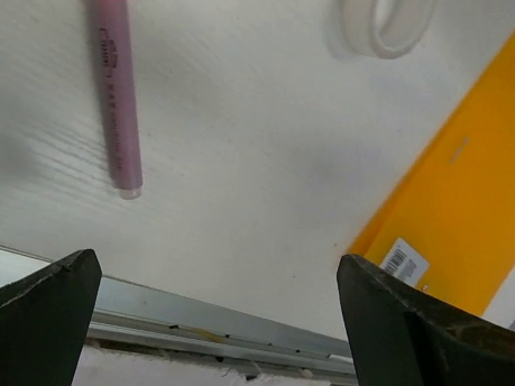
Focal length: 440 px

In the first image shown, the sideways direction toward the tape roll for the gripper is right.
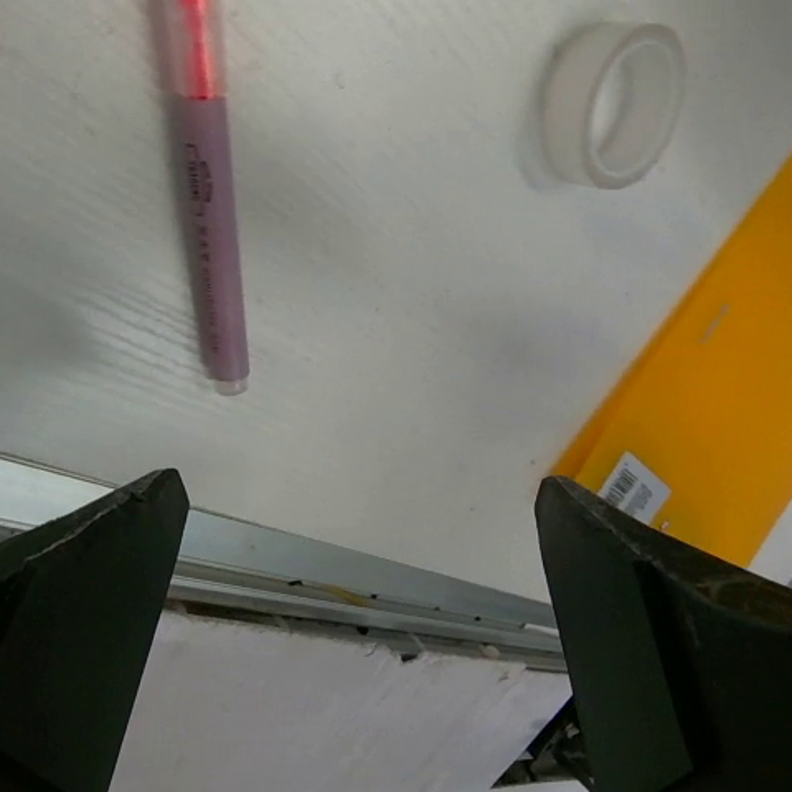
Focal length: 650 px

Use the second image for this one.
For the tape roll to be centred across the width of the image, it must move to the left.
